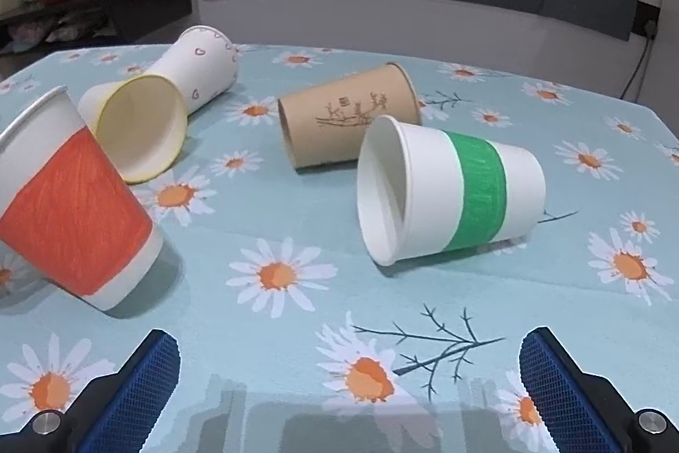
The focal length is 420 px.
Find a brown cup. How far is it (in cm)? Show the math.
Location: (325, 122)
Edge pixels: (284, 139), (417, 97)
Size in the image = √((417 − 284)² + (139 − 97)²) = 139 px
True size ≈ 9.2 cm
Distance from the camera = focal length × true size / size in the image = 420 × 9.2 / 139 = 27.8 cm
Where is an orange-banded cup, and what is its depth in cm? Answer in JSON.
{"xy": [46, 187], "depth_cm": 14.4}
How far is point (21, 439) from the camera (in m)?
0.05
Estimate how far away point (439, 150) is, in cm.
19.5
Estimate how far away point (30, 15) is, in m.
0.81
